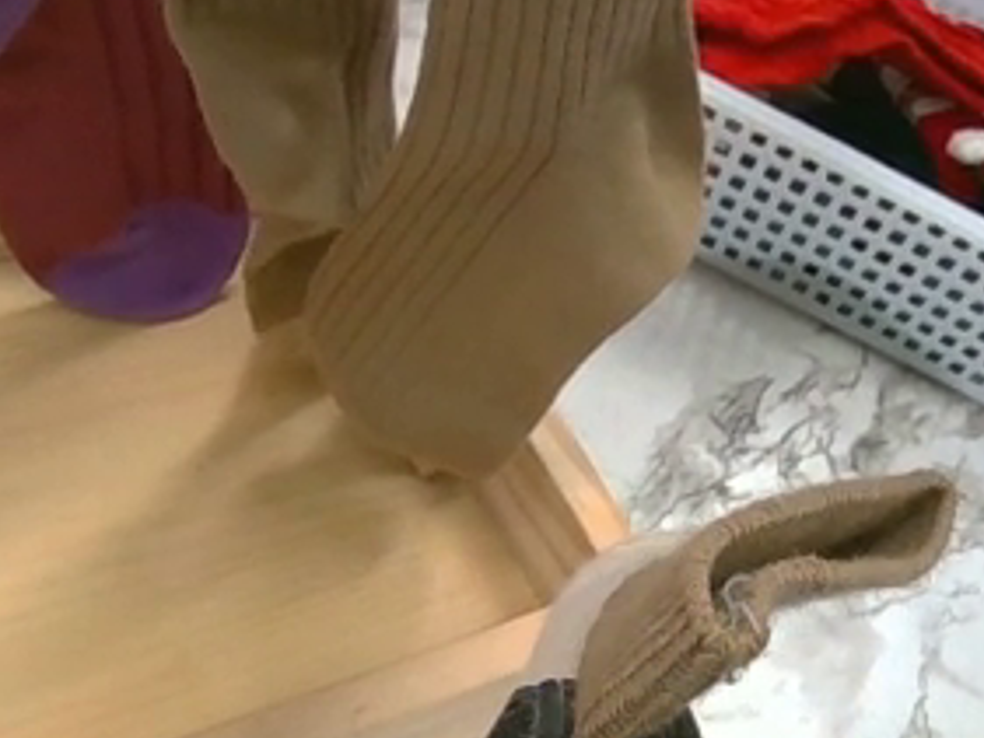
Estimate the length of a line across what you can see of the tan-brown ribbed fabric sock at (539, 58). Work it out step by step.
Physical size ≈ 5.9 cm
Edge pixels: (432, 25), (699, 109)
Apparent size = sqrt((699 - 432)^2 + (109 - 25)^2) = 280 px
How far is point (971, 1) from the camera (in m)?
0.676
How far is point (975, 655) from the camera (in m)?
0.517
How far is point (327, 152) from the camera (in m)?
0.331
